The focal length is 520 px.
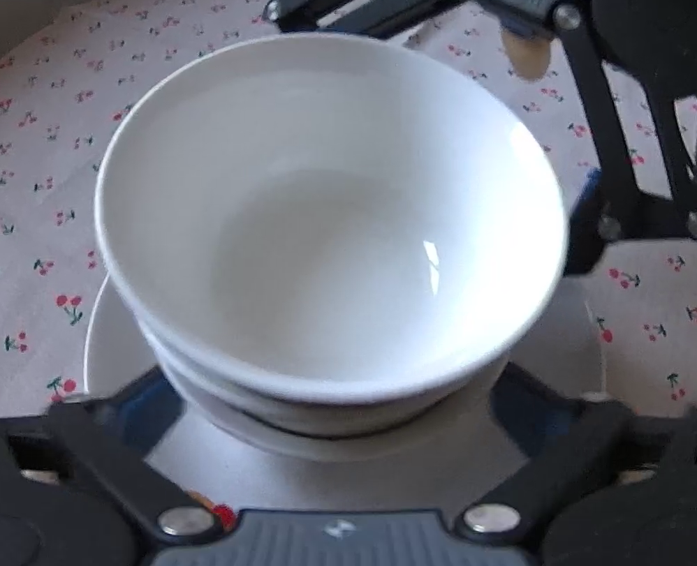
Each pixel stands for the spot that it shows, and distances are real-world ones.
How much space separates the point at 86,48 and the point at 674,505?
45.1 cm

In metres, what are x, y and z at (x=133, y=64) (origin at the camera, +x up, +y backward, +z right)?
(0.161, -0.340, -0.161)

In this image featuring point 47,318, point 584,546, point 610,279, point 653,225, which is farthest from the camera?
point 610,279

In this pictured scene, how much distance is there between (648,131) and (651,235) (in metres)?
0.22

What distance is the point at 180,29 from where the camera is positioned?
0.37 metres

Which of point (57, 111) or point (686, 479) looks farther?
point (57, 111)

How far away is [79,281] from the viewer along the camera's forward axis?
0.23 meters

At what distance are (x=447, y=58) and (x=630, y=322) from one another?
0.780ft

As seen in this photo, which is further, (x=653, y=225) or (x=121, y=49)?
(x=121, y=49)

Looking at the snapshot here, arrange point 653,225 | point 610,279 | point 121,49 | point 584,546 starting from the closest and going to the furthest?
point 584,546 → point 653,225 → point 610,279 → point 121,49

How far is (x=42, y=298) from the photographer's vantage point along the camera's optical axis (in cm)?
22.5

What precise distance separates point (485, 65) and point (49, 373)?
0.35 m

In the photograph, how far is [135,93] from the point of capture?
320mm

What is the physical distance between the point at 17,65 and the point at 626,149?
433 millimetres

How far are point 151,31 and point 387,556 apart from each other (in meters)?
0.42

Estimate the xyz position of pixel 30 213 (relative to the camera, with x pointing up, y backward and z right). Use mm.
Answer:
(37, -253, -180)

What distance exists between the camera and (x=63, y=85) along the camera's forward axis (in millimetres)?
324

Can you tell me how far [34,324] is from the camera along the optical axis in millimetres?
217

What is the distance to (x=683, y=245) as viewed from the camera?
0.27 m

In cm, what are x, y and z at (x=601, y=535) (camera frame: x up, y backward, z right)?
(-3.4, -5.8, 3.4)

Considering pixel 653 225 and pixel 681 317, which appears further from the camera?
pixel 681 317

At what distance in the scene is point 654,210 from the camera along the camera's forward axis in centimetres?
16.5

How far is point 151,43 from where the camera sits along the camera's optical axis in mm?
358
